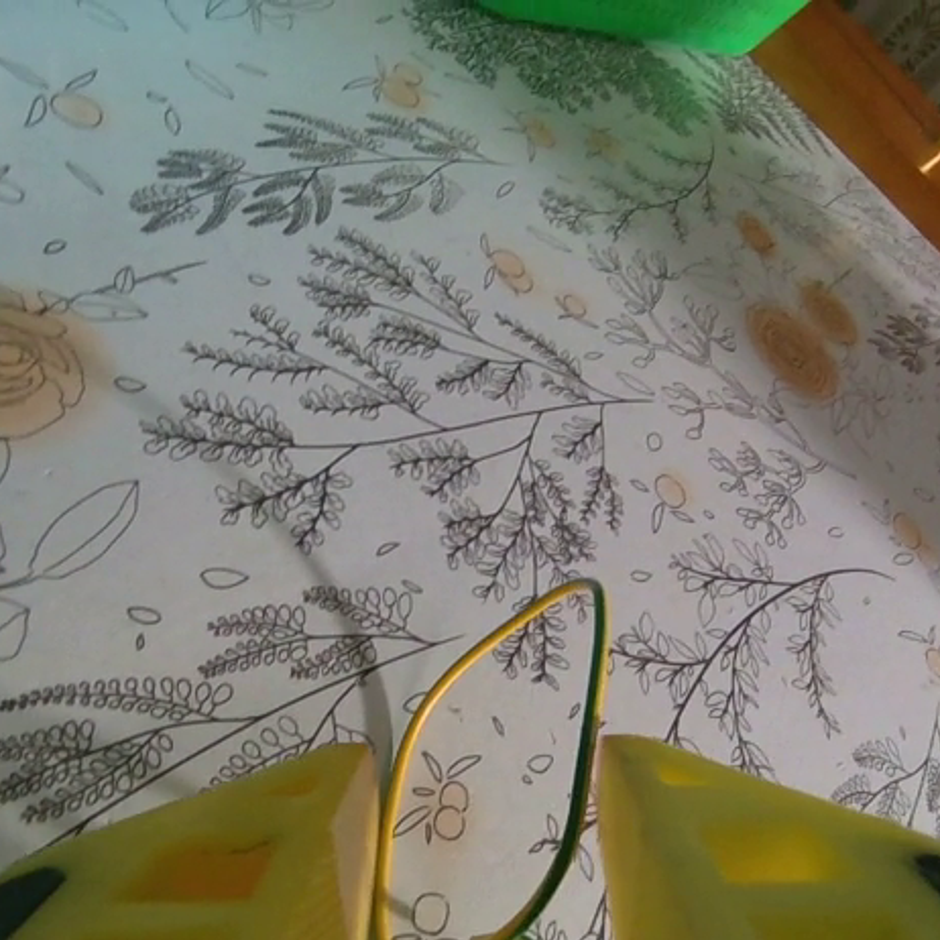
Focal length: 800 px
to point at the green basket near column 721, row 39 how must the gripper move in left right and up down Answer: 10.1 cm right, 9.8 cm up
If the hand keeps moving straight where it points, how far until the fingertips are level with the green basket? Answer: 31.1 cm
